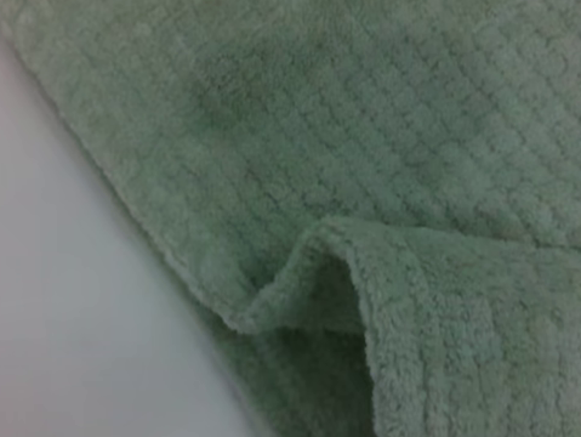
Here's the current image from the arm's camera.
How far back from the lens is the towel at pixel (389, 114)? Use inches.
9.9 inches
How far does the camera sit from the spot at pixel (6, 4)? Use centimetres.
25.6 centimetres
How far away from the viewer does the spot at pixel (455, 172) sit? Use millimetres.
246 millimetres
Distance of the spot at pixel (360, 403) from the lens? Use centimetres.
24.5 centimetres
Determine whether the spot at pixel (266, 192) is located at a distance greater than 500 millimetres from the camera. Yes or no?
no
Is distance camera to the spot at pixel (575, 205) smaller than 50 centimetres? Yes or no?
yes
